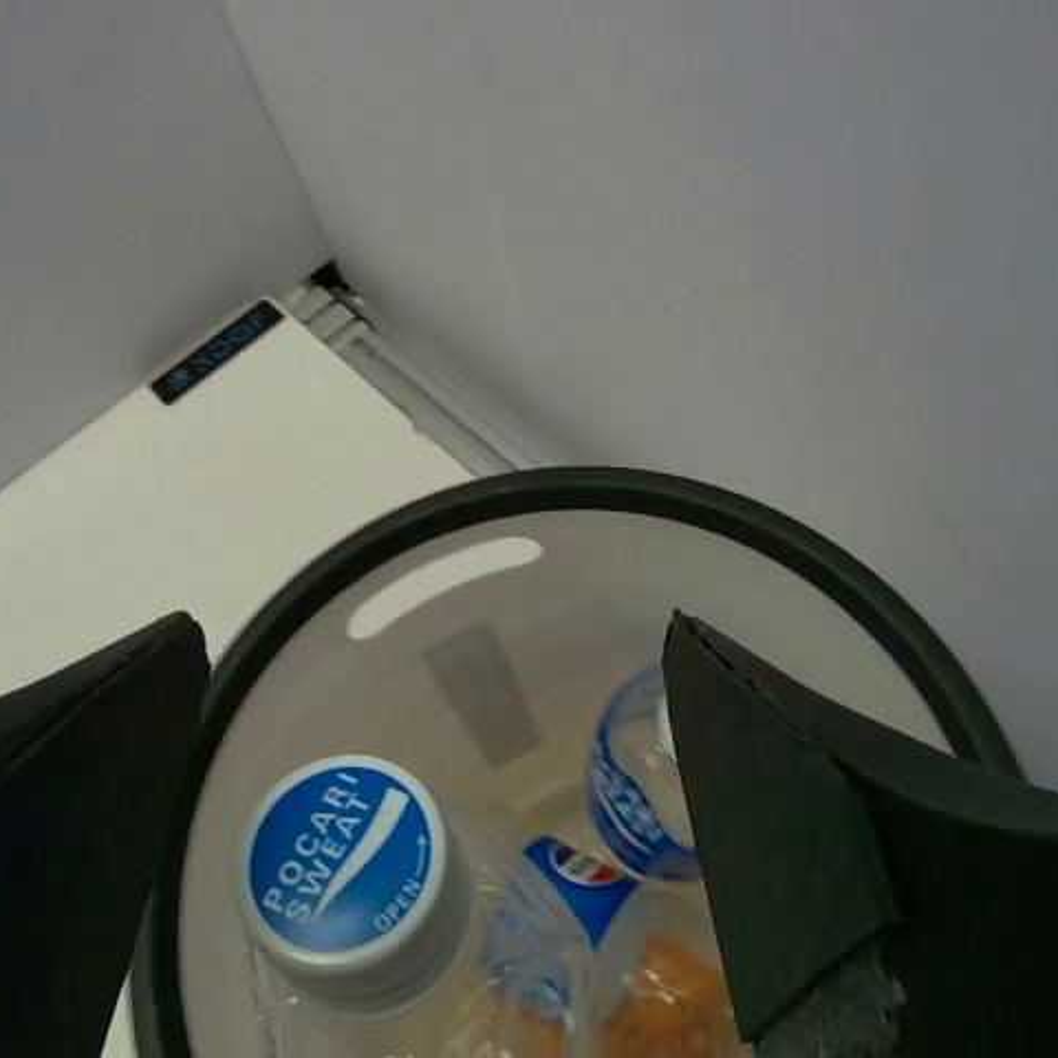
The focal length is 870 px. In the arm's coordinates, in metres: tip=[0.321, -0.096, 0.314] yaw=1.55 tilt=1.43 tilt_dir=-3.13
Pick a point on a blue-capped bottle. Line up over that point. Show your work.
Blue-capped bottle: pixel (638, 810)
Spot straight below the gripper: (607, 904)
Gap right in the image ≈ 0.026 m
Gap up in the image ≈ 0.002 m
Image right, in the arm's axes = (cos(yaw), sin(yaw)) = (cos(1.55), sin(1.55)) = (0.021, 1.000)
Image up, in the arm's axes = (-sin(yaw), cos(yaw)) = (-1.000, 0.021)
Move = gap right × image right + gap up × image up = 0.026 × (0.021, 1.000) + 0.002 × (-1.000, 0.021) = (-0.001, 0.026) m
Target = tip + move = (0.321, -0.096) + (-0.001, 0.026) = (0.320, -0.070) m
Distance to move = √((-0.001)² + 0.026²) = 0.026 m
Lined up to begin with (within 0.02 m)? 0.026 ≥ 0.02, so no
